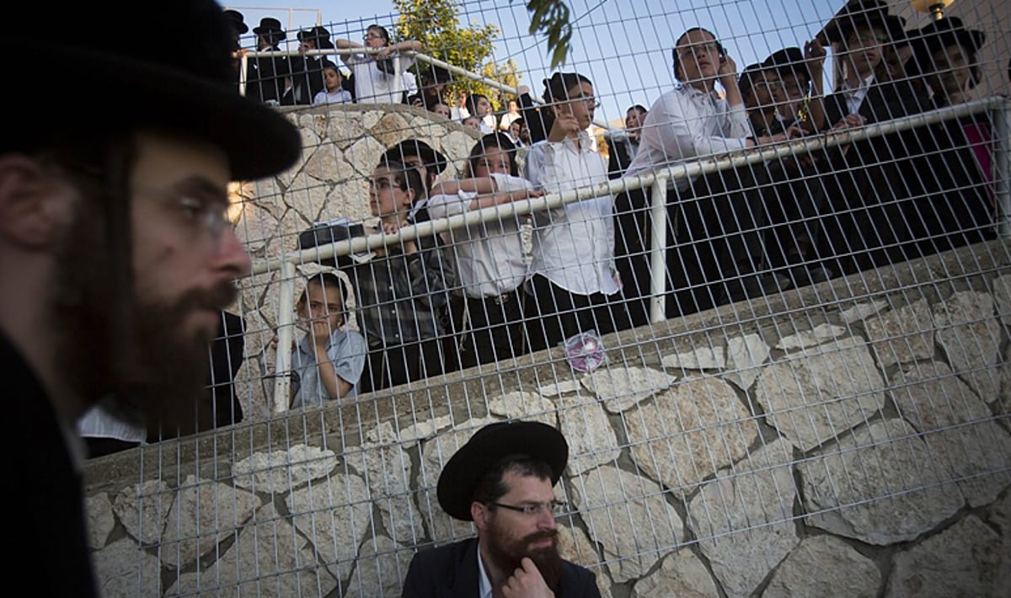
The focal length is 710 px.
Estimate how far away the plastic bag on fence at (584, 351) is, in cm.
288.1
